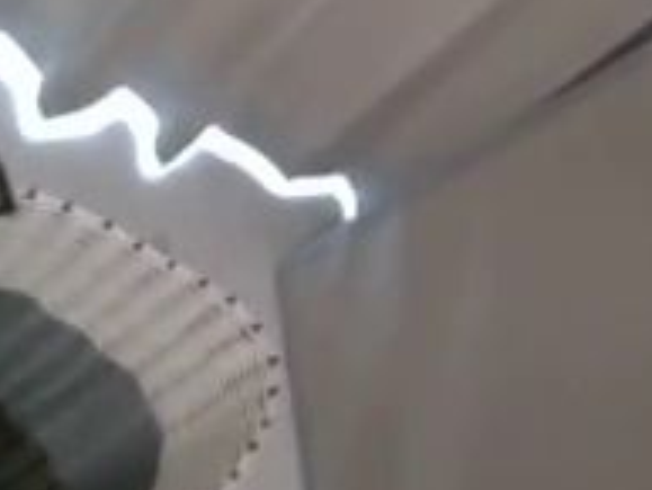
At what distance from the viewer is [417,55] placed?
1506 millimetres

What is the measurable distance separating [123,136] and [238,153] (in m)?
0.184

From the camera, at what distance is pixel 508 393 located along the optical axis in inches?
52.70

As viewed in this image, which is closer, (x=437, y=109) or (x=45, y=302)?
(x=45, y=302)

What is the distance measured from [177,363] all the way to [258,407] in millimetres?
112

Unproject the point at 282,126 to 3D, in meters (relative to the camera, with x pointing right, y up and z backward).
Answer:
(-0.068, 0.173, -1.622)

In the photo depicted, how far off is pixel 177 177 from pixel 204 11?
294 millimetres

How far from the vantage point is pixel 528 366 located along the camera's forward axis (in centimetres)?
133.2

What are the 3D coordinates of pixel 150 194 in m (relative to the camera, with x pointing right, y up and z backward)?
(-0.255, 0.073, -1.573)

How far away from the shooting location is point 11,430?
1.094 m

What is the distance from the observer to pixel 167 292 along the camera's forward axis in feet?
3.107

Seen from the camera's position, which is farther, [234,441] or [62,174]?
[62,174]

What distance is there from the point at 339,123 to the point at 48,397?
2.330 feet

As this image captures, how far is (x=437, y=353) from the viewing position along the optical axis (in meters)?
1.440

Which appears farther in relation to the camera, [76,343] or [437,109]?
[437,109]

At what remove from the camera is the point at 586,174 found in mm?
1372

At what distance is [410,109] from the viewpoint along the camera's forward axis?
5.253ft

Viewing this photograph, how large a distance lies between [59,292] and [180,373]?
5.35 inches

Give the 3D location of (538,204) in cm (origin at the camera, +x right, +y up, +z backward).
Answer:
(26.4, 5.0, -140.8)

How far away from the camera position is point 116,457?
1.051 meters

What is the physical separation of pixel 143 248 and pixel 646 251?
2.073ft
